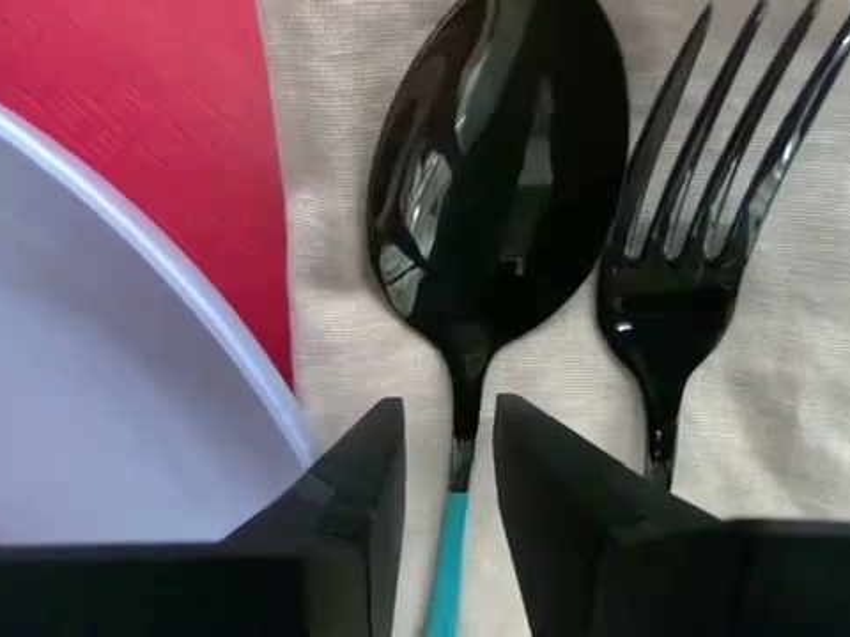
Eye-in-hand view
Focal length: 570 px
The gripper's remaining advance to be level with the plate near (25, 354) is 1.9 cm.
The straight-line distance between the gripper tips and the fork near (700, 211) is 5.7 cm.
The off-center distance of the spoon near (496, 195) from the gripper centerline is 0.8 cm right.
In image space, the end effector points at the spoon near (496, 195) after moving up.
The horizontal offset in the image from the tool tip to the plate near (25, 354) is 9.1 cm left.
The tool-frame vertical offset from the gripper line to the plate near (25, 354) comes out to 0.4 cm up.
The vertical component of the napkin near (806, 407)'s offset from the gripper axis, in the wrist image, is 0.4 cm up.
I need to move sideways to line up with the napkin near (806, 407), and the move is 6.6 cm right.
